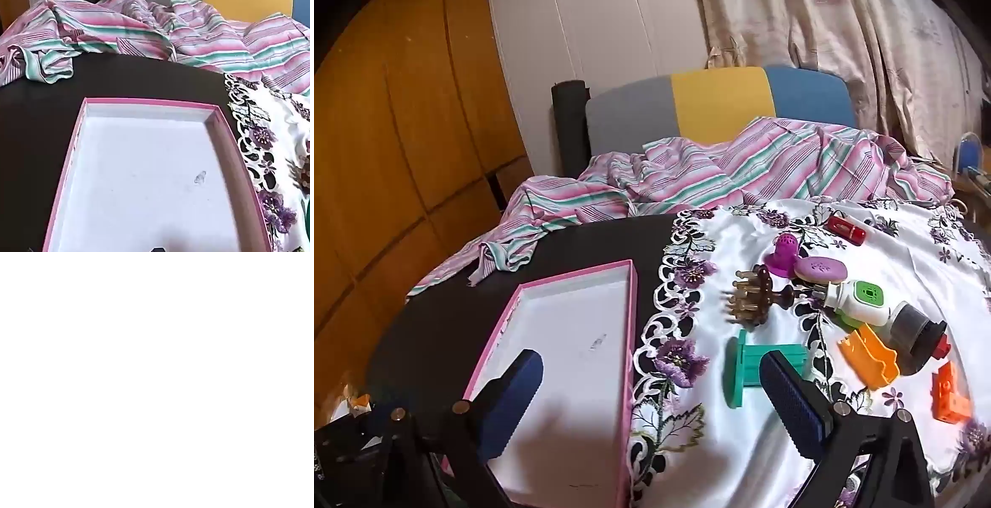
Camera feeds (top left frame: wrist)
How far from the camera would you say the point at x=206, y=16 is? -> About 31.3 in
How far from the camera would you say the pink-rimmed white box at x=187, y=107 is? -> About 13.8 in
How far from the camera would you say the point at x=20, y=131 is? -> About 12.2 in
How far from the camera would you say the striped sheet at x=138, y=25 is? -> About 23.7 in
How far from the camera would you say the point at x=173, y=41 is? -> About 27.2 in
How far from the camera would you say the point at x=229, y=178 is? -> About 11.0 in
